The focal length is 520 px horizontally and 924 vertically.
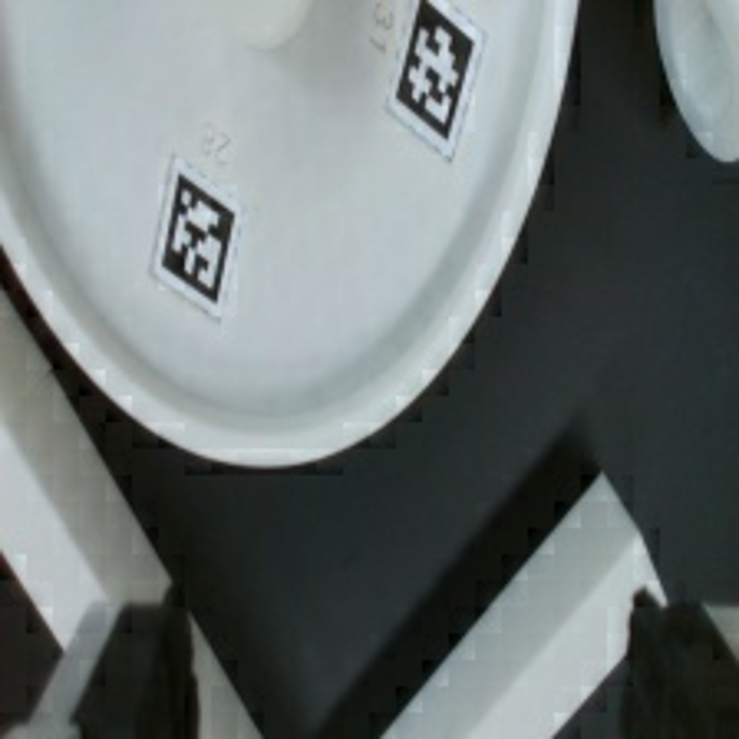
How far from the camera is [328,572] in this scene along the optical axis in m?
0.21

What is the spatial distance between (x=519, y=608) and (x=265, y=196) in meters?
0.13

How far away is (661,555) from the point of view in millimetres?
217

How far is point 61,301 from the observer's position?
17.7 cm

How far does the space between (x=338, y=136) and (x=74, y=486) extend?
0.384 ft

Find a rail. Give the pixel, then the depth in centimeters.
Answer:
[546, 595], 19.4 centimeters

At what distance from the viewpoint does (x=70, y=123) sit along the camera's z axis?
0.571ft

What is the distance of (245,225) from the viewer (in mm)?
184

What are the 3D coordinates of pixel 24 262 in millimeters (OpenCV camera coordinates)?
(-115, -19, 171)

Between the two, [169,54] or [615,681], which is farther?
[615,681]

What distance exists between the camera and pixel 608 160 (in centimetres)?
18.9

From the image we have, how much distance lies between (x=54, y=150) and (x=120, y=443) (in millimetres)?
63

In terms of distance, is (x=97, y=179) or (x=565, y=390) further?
(x=565, y=390)

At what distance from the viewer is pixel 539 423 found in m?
0.20

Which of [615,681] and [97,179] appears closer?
[97,179]

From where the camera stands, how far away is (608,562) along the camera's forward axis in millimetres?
185

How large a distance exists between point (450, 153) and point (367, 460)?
72 millimetres

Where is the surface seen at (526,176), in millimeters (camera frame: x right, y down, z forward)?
(54, -37, 184)
